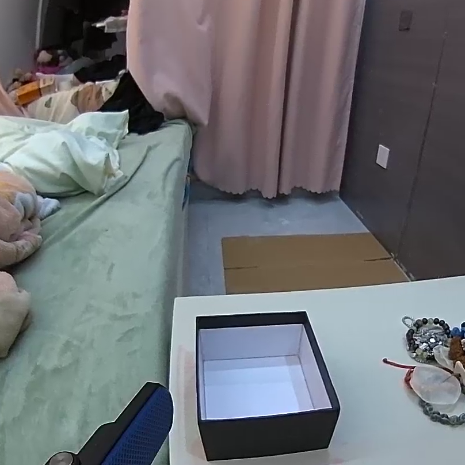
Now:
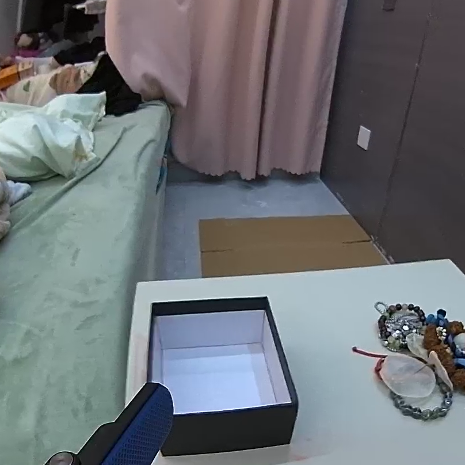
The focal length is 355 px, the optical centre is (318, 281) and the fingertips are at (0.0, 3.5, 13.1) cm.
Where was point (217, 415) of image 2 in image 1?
[257, 420]
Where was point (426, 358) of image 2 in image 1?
[452, 368]
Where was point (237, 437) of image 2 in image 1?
[277, 441]
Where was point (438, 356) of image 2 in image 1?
[464, 366]
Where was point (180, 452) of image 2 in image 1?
[222, 456]
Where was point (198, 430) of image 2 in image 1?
[238, 434]
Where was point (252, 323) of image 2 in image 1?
[290, 336]
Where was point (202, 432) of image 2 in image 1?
[243, 437]
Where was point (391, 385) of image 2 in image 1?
[420, 394]
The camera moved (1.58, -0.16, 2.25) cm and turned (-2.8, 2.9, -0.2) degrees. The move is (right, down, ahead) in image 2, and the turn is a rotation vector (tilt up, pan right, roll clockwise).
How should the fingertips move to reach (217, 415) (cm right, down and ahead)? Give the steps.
Match in image 1: (257, 420)
Lens distortion: too large to triangulate
Estimated depth ≈ 20.8 cm
Right of the camera ≈ -6.4 cm
Down from the camera ≈ 8.5 cm
Offset = (right, down, depth) - fingertips = (-6.4, 8.5, 20.8) - (0.0, 3.5, 13.1) = (-6.4, 5.0, 7.7) cm
Between the fingers? no
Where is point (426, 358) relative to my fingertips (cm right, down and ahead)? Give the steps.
Match in image 1: (452, 368)
Lens distortion: too large to triangulate
Estimated depth ≈ 33.7 cm
Right of the camera ≈ 10.7 cm
Down from the camera ≈ 7.7 cm
Offset = (right, down, depth) - fingertips = (10.7, 7.7, 33.7) - (0.0, 3.5, 13.1) = (10.7, 4.2, 20.6) cm
Between the fingers? no
